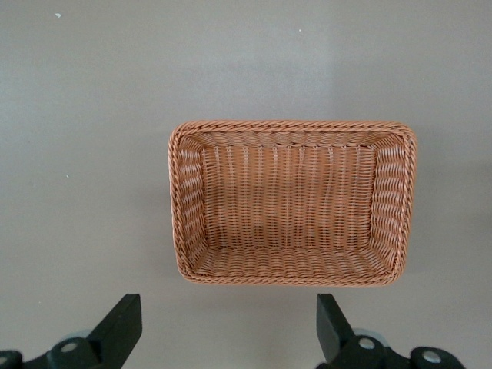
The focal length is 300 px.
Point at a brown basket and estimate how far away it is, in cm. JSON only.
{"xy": [291, 204], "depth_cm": 48.2}
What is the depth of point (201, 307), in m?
0.528
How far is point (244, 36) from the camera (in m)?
0.442
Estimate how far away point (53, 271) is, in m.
0.525
